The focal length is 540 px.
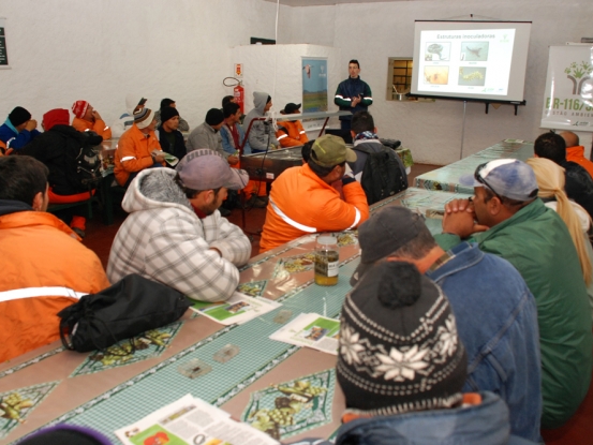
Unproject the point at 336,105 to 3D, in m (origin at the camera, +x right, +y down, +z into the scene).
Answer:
(0.67, -1.98, 9.23)

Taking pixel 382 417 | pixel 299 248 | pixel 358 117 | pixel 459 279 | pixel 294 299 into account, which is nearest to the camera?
pixel 382 417

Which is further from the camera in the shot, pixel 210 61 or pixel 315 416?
pixel 210 61

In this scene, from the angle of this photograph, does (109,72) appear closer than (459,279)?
No

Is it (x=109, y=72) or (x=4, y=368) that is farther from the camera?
(x=109, y=72)

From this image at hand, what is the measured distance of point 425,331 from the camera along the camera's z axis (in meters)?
0.87

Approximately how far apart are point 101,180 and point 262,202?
1944 millimetres

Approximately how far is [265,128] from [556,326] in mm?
5300

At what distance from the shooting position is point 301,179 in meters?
2.91

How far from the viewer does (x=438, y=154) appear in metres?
9.31

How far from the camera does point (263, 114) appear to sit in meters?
6.88

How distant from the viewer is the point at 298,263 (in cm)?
247

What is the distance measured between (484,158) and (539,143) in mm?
1570

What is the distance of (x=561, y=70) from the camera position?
7.47m

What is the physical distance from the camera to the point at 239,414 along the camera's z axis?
4.57 ft

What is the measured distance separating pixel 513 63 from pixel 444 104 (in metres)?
1.29

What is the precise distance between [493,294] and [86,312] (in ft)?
3.86

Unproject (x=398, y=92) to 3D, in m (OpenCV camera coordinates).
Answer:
(1.76, -2.24, 9.44)

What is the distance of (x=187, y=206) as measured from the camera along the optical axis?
7.02 ft

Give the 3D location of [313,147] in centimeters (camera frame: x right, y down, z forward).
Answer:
(9, -40, 290)

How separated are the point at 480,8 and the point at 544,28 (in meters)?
0.98

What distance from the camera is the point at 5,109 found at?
5.45 m

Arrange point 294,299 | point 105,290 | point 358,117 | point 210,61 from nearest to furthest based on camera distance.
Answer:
point 105,290
point 294,299
point 358,117
point 210,61
